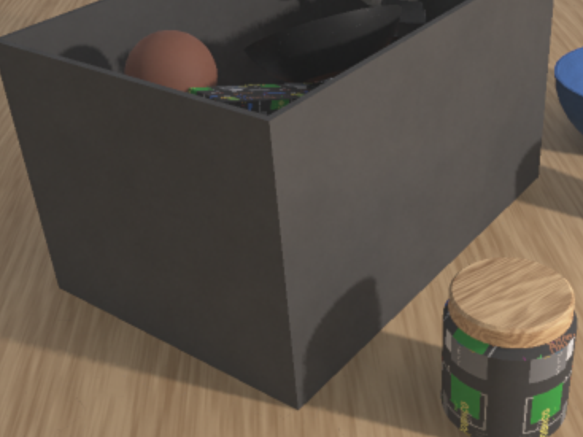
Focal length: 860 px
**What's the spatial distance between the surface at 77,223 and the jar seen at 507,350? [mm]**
342 millimeters

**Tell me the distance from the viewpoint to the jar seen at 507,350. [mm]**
504 millimeters

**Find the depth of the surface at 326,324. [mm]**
587 millimeters

